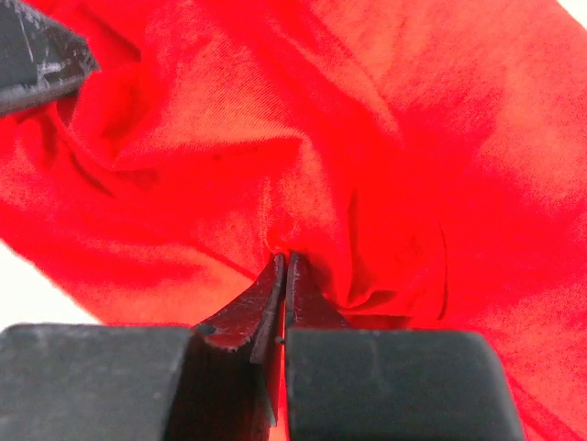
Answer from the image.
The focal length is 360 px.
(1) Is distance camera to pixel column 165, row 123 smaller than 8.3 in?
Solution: yes
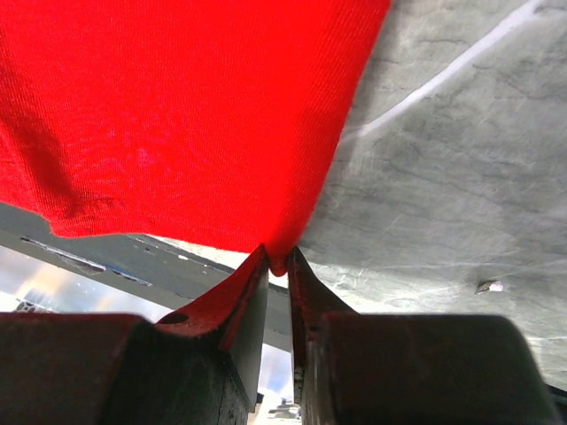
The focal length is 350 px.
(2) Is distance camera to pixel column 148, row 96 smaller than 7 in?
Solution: yes
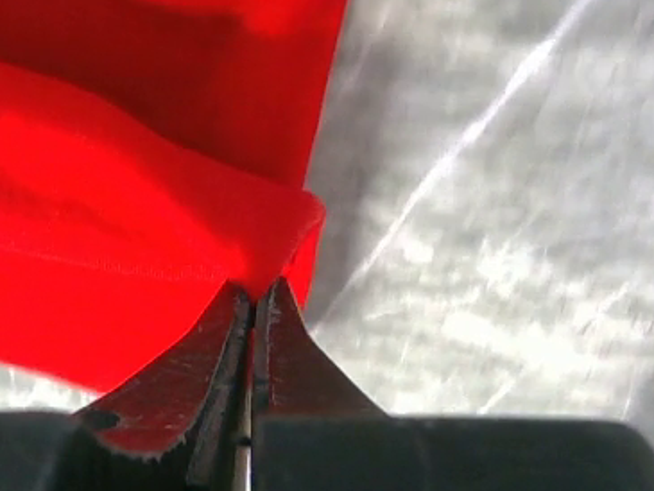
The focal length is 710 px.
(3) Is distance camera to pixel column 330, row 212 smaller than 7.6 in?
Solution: no
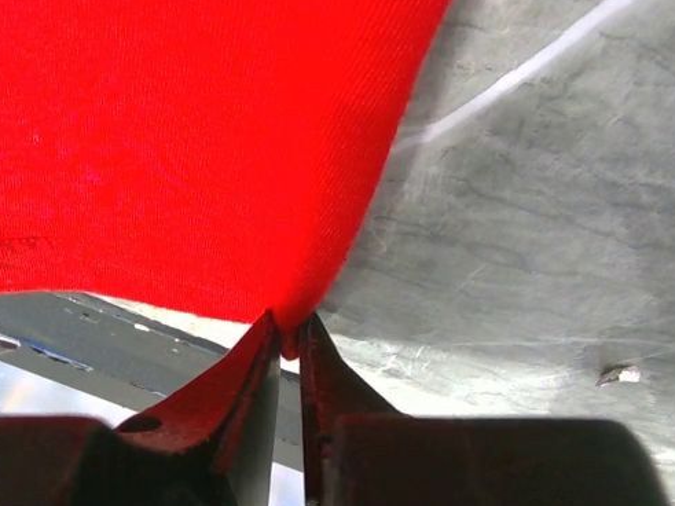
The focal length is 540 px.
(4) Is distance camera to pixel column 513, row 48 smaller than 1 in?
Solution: no
